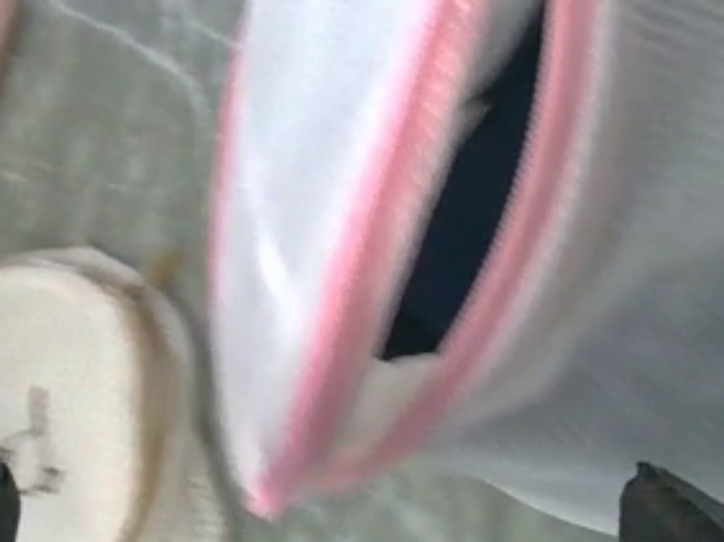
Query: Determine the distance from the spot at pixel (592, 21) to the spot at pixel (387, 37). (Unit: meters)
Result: 0.028 m
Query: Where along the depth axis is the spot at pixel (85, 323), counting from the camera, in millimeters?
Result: 394 mm
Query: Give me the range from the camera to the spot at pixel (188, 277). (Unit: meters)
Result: 0.411 m
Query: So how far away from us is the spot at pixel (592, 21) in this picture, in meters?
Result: 0.130 m
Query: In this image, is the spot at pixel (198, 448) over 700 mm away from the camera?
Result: nope
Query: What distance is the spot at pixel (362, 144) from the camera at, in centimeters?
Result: 14.3 cm
